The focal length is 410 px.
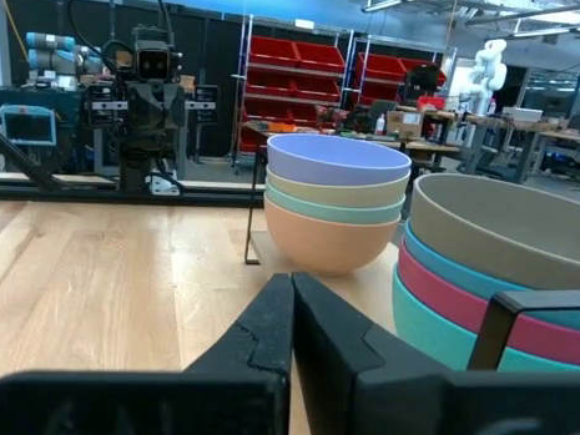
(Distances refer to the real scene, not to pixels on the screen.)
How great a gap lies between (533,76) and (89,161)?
5.96 m

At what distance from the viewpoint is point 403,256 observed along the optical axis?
27.3 centimetres

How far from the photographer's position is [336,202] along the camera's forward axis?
1.234ft

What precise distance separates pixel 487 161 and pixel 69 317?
16.134 feet

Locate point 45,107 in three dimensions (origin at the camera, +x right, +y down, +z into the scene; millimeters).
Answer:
(-1554, -699, 2406)

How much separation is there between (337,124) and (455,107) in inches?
40.76

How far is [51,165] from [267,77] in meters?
2.69

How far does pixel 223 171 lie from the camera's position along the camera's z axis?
4561 millimetres

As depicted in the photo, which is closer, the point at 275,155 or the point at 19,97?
the point at 275,155

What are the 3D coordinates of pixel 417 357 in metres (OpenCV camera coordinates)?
(0.019, 0.022, 0.065)

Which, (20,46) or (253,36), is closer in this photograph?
(20,46)

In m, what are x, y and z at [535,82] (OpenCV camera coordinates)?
(3.387, -1.872, 5.943)

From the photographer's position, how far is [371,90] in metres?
4.99

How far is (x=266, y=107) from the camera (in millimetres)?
4573

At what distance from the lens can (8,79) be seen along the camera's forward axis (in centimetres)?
367.2

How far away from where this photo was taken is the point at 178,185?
0.77 m

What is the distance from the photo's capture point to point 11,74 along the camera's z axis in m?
3.66

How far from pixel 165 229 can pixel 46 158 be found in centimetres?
238.9

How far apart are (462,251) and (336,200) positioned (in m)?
0.16

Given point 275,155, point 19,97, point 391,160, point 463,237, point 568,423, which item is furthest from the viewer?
point 19,97

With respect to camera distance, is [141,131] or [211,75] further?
[211,75]

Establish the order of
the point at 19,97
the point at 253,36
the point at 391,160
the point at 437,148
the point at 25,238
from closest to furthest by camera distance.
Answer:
1. the point at 391,160
2. the point at 25,238
3. the point at 19,97
4. the point at 437,148
5. the point at 253,36

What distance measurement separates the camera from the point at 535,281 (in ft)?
0.66
